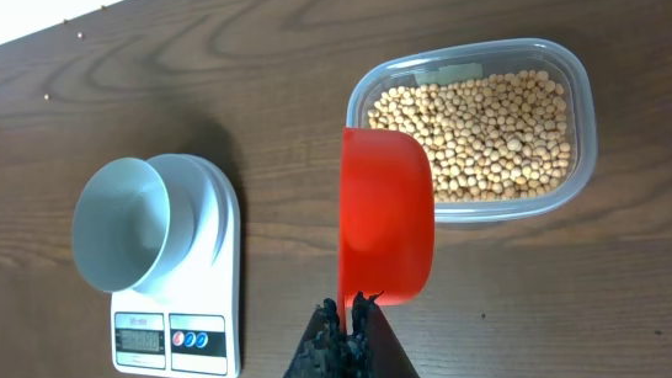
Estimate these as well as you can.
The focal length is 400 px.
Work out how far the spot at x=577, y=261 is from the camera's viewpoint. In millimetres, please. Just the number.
290
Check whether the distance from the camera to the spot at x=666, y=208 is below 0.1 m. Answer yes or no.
no
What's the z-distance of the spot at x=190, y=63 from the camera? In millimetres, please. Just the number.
469
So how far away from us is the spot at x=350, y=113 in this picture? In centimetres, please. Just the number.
29.9
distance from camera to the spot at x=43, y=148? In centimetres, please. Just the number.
54.2
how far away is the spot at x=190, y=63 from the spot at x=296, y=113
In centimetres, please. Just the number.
16.3
